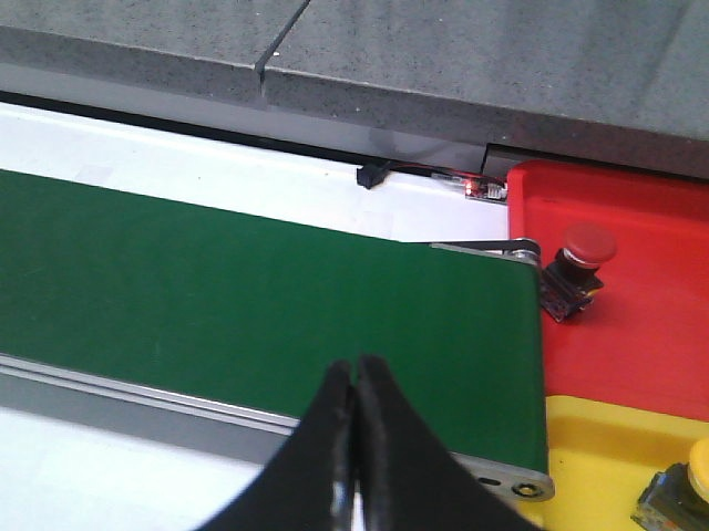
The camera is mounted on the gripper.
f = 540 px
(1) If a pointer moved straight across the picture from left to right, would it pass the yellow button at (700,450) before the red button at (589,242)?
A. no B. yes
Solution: A.
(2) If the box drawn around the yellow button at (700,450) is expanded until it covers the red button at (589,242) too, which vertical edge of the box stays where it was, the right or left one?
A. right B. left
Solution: A.
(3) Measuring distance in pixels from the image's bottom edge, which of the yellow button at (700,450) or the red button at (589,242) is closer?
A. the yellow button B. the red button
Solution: A.
